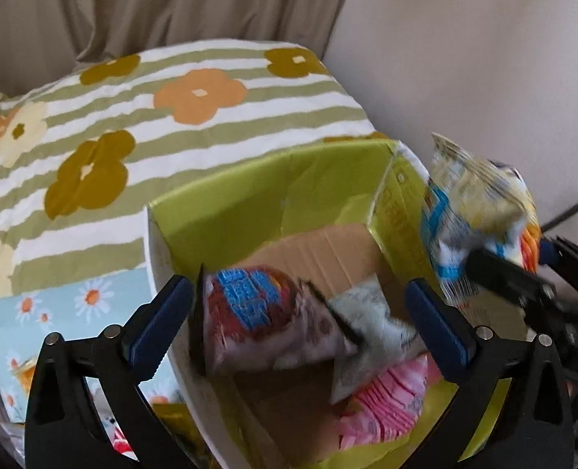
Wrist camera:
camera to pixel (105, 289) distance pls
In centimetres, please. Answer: It's about 25.0 cm away.
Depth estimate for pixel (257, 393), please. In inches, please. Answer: Approximately 8.6 in.
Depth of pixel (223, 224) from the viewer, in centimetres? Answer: Around 22.2 cm.
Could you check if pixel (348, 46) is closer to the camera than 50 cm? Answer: no
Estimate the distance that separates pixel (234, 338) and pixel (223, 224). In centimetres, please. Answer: roughly 10.0 cm
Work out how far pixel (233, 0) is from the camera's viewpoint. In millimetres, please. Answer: I'd estimate 721 mm.
